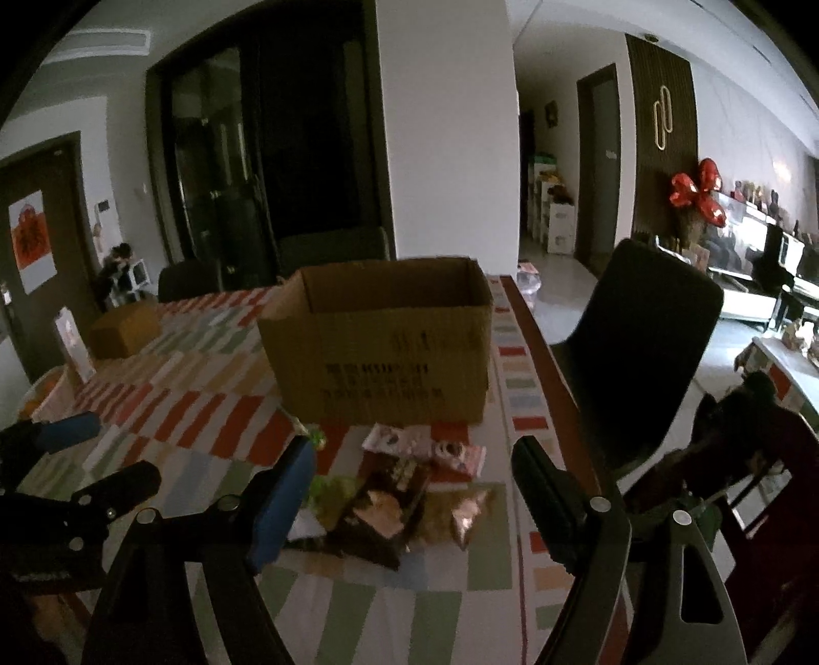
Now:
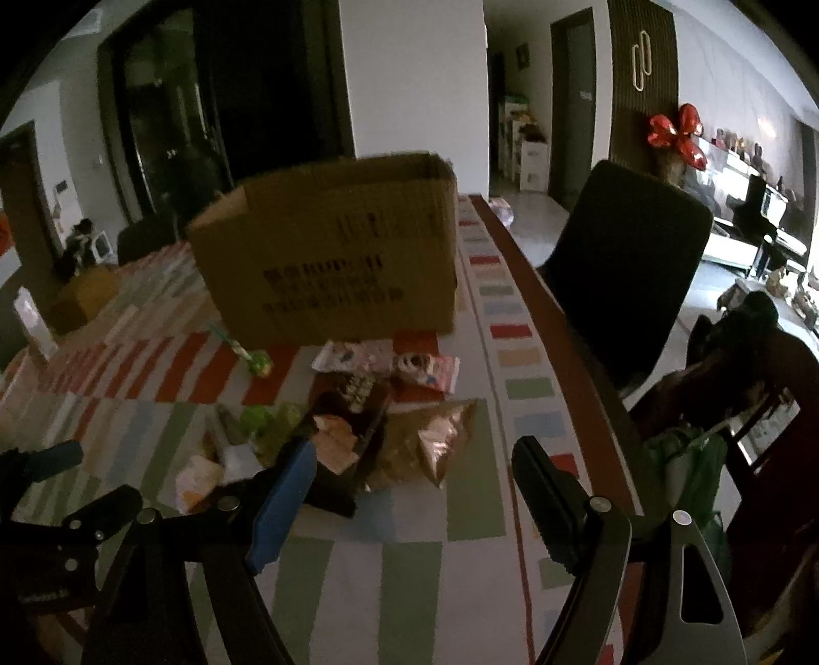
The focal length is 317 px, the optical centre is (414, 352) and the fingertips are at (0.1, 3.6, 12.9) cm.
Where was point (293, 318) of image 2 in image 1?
[347, 402]
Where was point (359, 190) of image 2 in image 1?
[414, 312]
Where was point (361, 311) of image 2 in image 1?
[406, 404]
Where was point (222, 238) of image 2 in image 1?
[290, 332]
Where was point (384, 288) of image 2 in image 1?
[427, 388]
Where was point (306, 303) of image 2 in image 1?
[360, 393]
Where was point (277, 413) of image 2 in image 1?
[331, 482]
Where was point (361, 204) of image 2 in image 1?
[415, 323]
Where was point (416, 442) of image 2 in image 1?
[450, 518]
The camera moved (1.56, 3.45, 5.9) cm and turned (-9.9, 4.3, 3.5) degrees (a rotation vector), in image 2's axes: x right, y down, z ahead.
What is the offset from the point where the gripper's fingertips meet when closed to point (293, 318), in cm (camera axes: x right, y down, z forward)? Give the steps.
Match in image 1: (347, 402)
Lens distortion: too large to triangulate
Estimated depth ≈ 28.0 cm
Right of the camera ≈ -11.3 cm
Down from the camera ≈ -3.2 cm
Offset = (right, down, depth) - fingertips = (-11.3, -3.2, 28.0) - (0.1, 3.6, 12.9) = (-11.4, -6.8, 15.1) cm
Between the fingers? no
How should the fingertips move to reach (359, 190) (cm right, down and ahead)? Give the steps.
Match in image 1: (414, 312)
Lens distortion: too large to triangulate
Estimated depth ≈ 20.0 cm
Right of the camera ≈ -3.9 cm
Down from the camera ≈ -11.4 cm
Offset = (right, down, depth) - fingertips = (-3.9, -11.4, 20.0) - (0.1, 3.6, 12.9) = (-4.0, -15.0, 7.1) cm
Between the fingers? no
